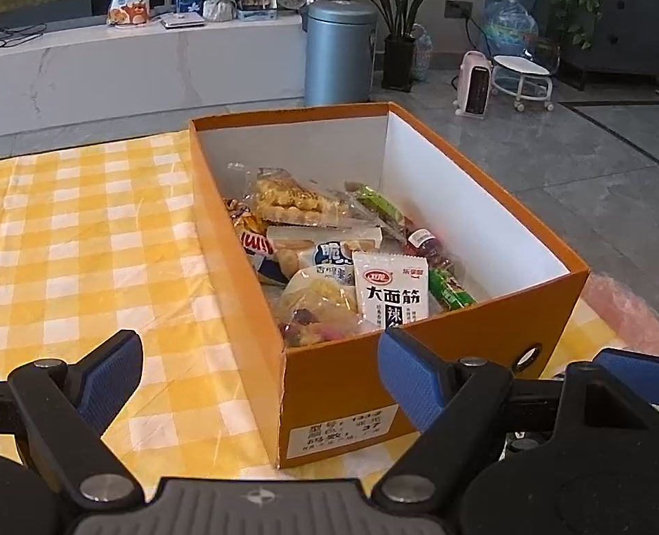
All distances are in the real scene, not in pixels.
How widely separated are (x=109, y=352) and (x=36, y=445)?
50mm

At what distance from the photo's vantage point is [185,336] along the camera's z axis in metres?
0.39

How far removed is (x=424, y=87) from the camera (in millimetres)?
2100

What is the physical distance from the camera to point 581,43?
2.26m

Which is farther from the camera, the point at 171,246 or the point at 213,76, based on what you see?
the point at 213,76

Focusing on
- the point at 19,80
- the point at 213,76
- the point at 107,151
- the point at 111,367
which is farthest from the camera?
the point at 213,76

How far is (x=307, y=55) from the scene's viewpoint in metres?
1.73

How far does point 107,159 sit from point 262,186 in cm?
27.6

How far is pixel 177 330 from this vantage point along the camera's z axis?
389mm

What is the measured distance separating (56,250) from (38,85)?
136.9 cm

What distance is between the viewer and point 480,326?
280 millimetres

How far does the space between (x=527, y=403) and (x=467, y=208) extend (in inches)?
13.47

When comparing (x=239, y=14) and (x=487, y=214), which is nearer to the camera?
(x=487, y=214)

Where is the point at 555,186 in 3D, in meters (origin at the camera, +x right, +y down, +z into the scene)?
(0.714, -0.235, 1.499)

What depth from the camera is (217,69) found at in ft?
5.58

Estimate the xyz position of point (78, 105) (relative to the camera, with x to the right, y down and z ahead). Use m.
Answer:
(-0.855, -0.550, 1.563)

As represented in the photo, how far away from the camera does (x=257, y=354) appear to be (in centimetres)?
29.0

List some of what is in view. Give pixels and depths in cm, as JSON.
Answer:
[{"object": "blue bin", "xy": [340, 51], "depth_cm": 163.1}, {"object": "white TV bench", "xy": [16, 87], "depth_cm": 142.3}, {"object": "orange cardboard box", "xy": [473, 336], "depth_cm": 28.3}]
